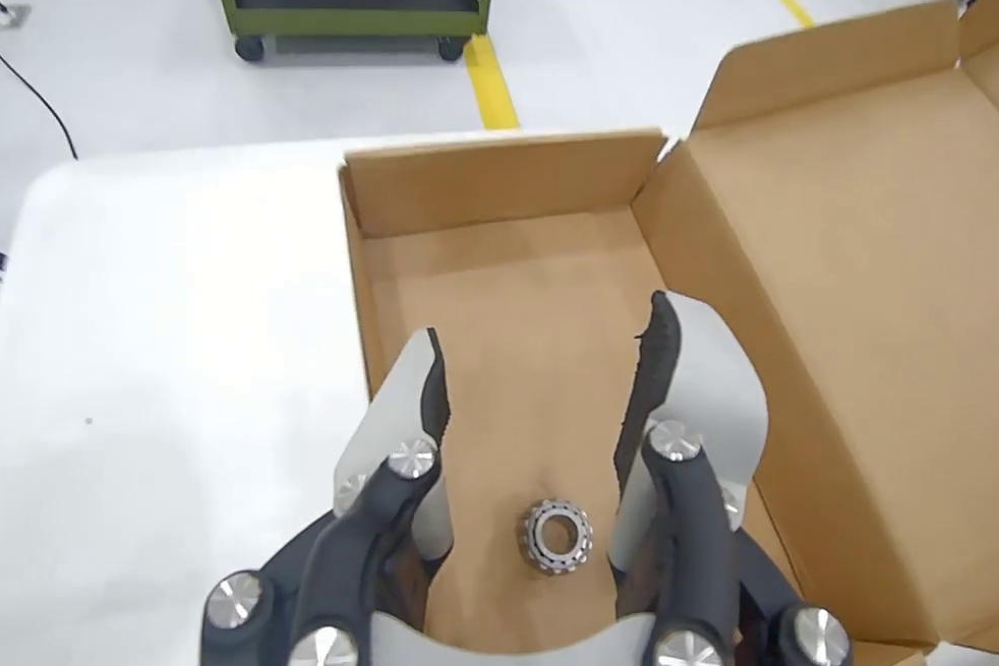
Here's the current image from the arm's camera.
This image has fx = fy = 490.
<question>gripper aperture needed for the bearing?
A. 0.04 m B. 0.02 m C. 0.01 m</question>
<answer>A</answer>
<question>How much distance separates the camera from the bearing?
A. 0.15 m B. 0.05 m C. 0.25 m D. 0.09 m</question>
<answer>C</answer>
